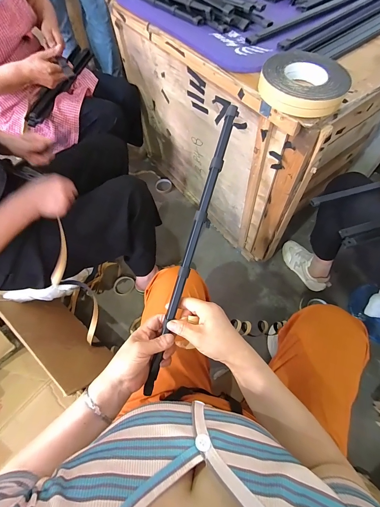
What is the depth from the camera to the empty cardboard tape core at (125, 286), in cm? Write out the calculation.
Edges: (113, 286), (134, 286)
Actual size parallel to the image plane ≈ 8.6 cm
Size in the image = 134 - 113 = 21 px
Focal length ≈ 250 px
Distance from the camera = focal length × actual size / size in the image = 250 × 8.6 / 21 = 102.4 cm
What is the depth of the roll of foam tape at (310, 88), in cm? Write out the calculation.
Edges: (258, 84), (351, 84)
Actual size parallel to the image plane ≈ 17.9 cm
Size in the image = 351 - 258 = 93 px
Distance from the camera = focal length × actual size / size in the image = 250 × 17.9 / 93 = 48.1 cm
